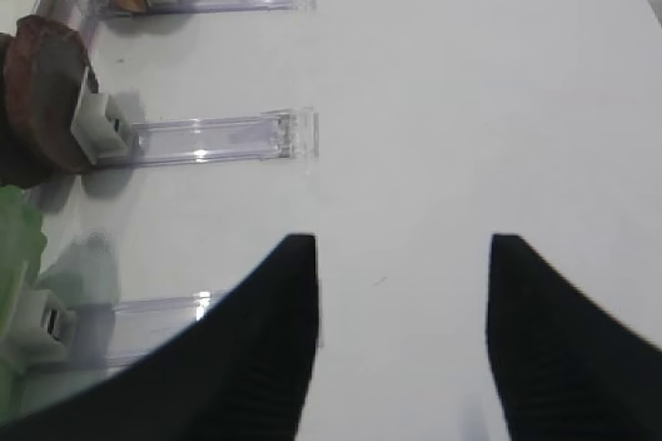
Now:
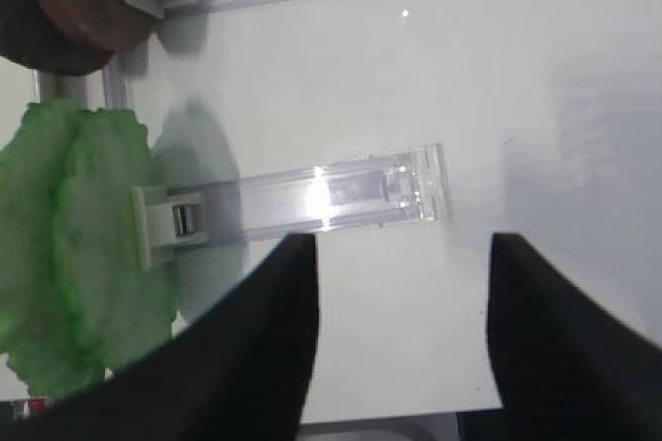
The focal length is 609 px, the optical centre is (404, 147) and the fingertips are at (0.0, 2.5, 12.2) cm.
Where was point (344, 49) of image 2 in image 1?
[248, 201]
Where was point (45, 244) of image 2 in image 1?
out of view
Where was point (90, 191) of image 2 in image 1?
out of view
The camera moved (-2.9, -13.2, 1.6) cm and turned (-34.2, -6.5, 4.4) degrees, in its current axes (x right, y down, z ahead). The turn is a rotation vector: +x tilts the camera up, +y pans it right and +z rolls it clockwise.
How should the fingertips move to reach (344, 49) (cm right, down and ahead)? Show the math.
In image 1: (248, 201)
Lens distortion: small
Without the rotation = (248, 201) rotated by (34.2, 6.5, -4.4) degrees = (296, -177)
Shift in y = -177 - 49 = -226 px
Pixels from centre = -177 - 147 = -324 px
Depth = (focal length * move down - pixels from centre * move ahead) / shift = (609 * (-13.2) - (-324) * 1.6) / (-226) = (-8038.8 - (-518.4)) / (-226) = -7520.4 / (-226) = 33.3 cm
Right of the camera = (x - centre x) * depth / focal length = (344 - 404) * 33.3 / 609 = -3.3 cm
Down from the camera = (y - centre y) * depth / focal length = (49 - 147) * 33.3 / 609 = -5.4 cm
Offset = (right, down, depth) - fingertips = (-3.3, -5.4, 33.3) - (0.0, 2.5, 12.2) = (-3.3, -7.9, 21.1) cm
If I closed now, would that point be between the fingertips? no
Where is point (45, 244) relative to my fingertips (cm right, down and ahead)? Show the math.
In image 1: out of view, so can't triangulate
Depth ≈ 22.7 cm
Right of the camera ≈ -13.2 cm
Down from the camera ≈ 3.6 cm
Offset = (right, down, depth) - fingertips = (-13.2, 3.6, 22.7) - (0.0, 2.5, 12.2) = (-13.2, 1.1, 10.5) cm
If I closed now, would that point be between the fingertips? no
